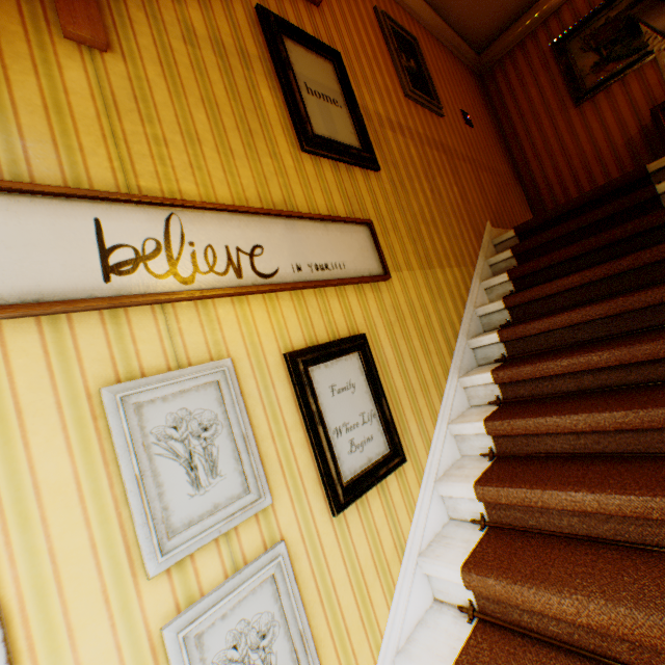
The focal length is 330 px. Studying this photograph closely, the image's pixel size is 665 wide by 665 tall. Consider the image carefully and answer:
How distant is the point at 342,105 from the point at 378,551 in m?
2.86

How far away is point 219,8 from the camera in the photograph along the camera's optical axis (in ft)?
6.25

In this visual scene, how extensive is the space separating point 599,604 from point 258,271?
71.8 inches

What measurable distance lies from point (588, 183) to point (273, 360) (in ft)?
18.3

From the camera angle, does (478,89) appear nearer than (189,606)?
No

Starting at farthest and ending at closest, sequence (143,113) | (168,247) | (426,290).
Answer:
(426,290) > (143,113) > (168,247)

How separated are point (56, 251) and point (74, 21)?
0.99 meters

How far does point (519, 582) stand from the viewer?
137 cm

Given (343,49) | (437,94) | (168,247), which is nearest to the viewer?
(168,247)

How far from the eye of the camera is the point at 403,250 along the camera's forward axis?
2494mm

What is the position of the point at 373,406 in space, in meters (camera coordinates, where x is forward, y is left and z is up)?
(1.82, -0.22, -0.41)

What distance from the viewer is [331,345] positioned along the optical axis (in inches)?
67.9

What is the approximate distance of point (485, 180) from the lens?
4.27 metres

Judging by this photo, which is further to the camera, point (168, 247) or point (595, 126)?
point (595, 126)

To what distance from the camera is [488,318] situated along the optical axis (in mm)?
2949

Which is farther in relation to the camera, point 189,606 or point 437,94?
point 437,94

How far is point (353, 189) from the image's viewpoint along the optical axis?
7.50 ft

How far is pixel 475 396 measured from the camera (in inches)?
96.7

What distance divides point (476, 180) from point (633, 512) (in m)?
3.77

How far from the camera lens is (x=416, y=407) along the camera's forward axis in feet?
6.83

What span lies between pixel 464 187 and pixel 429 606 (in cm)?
375

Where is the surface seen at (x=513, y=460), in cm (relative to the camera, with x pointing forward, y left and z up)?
(192, -104, -74)

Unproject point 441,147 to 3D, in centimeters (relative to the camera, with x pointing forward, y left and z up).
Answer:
(357, -117, 199)
